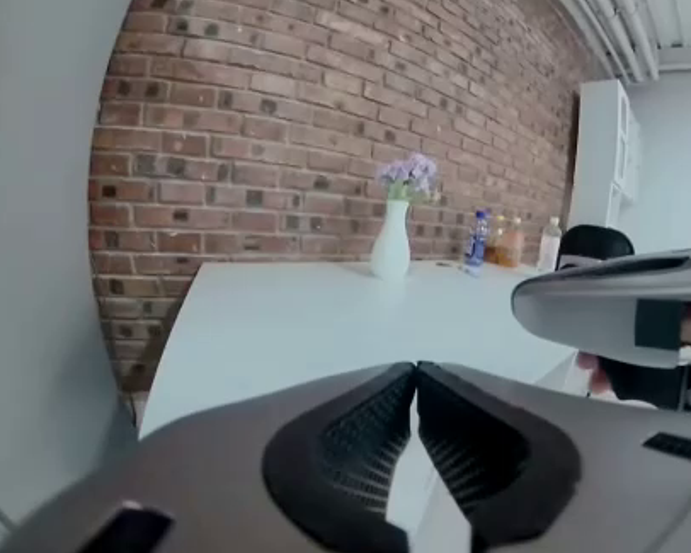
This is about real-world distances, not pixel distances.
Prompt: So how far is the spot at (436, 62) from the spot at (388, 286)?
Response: around 79.6 cm

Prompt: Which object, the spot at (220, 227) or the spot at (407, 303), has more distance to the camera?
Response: the spot at (220, 227)

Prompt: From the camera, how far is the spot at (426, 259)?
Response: around 91.8 cm

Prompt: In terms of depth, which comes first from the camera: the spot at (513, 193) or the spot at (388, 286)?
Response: the spot at (388, 286)

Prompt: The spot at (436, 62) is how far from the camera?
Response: around 67.0 cm

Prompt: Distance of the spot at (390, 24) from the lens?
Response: around 58.0 cm

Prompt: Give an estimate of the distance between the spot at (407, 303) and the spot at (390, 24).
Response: around 85.1 cm

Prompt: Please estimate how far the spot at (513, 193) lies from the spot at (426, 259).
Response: around 58.9 cm

